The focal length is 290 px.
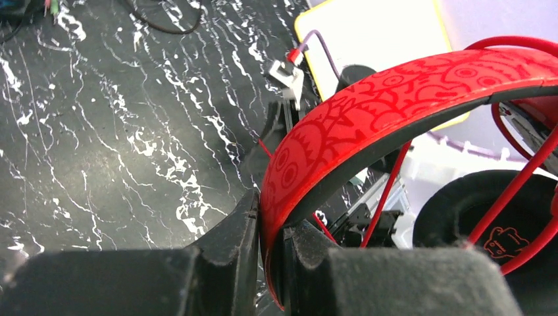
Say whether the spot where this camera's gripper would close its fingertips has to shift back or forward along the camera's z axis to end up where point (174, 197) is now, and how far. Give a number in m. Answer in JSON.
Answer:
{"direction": "forward", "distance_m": 0.301}

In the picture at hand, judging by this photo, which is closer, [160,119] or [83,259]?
[83,259]

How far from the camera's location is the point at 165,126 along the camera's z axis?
1.513 feet

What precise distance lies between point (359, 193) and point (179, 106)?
483 millimetres

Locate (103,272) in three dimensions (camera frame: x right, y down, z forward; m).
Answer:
(-0.019, 0.013, 0.032)

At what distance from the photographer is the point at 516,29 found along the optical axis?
20.51 inches

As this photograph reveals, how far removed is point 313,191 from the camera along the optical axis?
92 mm

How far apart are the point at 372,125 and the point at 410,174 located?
1.241 feet

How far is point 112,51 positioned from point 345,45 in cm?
46.0

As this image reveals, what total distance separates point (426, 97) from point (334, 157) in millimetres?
31

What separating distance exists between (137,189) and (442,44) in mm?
637

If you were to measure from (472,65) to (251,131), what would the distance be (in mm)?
487

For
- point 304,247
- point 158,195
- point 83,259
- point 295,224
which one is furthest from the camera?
point 158,195

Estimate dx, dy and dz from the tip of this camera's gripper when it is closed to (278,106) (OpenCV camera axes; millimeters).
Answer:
(8, -96, 266)

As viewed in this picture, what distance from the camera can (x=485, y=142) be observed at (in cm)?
63.4

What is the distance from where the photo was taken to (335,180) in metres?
0.091

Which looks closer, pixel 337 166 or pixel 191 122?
pixel 337 166

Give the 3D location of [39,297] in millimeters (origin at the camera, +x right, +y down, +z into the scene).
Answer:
(-25, 15, 30)

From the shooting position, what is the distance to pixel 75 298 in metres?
0.030

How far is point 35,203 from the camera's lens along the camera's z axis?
0.349 metres

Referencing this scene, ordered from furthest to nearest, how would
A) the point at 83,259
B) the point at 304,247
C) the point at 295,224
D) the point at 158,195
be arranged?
1. the point at 158,195
2. the point at 295,224
3. the point at 304,247
4. the point at 83,259

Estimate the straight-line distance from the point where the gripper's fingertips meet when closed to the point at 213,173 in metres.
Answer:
0.363

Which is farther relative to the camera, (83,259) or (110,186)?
(110,186)

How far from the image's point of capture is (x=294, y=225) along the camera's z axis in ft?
0.311

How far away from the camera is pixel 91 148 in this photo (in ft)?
1.293

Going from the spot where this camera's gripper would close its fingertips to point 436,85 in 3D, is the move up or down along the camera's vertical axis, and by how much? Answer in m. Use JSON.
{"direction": "up", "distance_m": 0.040}

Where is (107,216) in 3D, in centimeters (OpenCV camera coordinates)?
(-23.1, 7.8, 39.2)
